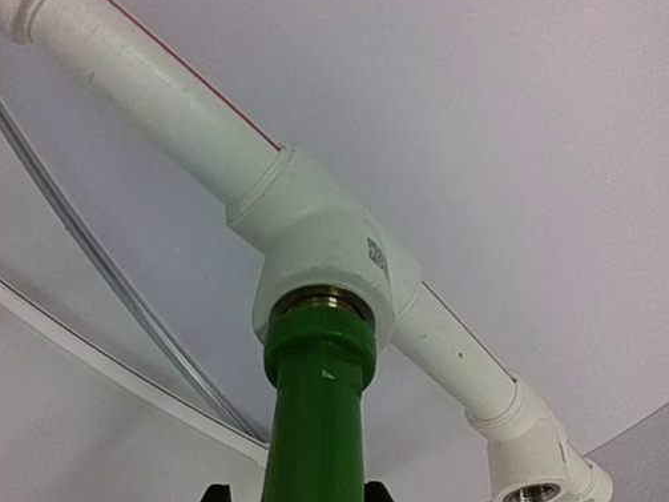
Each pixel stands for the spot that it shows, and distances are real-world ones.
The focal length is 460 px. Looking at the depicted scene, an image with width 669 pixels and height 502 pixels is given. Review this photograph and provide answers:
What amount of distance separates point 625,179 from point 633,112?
0.228ft

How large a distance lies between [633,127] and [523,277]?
20.1 cm

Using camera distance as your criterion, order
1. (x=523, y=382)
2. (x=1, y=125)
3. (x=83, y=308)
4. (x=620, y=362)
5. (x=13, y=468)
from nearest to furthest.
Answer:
(x=523, y=382) < (x=13, y=468) < (x=620, y=362) < (x=83, y=308) < (x=1, y=125)

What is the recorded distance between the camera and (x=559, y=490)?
187mm

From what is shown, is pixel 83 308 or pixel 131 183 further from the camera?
pixel 131 183

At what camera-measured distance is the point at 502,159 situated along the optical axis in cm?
44.0

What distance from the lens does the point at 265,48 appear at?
1.541 ft

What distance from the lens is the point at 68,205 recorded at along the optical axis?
0.572 meters

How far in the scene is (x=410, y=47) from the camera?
433 mm

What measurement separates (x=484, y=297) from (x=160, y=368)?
400mm

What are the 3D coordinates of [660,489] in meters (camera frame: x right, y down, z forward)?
(0.359, 0.248, 0.363)

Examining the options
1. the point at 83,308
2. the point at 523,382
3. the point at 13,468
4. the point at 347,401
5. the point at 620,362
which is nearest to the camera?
the point at 347,401

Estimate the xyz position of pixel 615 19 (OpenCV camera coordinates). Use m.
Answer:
(0.289, -0.236, 0.369)

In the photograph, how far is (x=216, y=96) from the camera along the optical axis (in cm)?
12.9

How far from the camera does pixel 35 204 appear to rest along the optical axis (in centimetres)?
51.8

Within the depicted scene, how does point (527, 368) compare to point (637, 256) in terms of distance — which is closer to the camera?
point (637, 256)

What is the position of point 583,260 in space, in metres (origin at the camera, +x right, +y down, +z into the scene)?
(0.266, 0.008, 0.442)

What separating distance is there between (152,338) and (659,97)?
2.179 feet

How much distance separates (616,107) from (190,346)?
1.946 feet

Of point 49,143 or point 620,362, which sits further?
point 49,143

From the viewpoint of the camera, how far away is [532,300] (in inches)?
18.40

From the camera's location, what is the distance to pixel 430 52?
43.0 centimetres

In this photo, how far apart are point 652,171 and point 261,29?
44.6cm
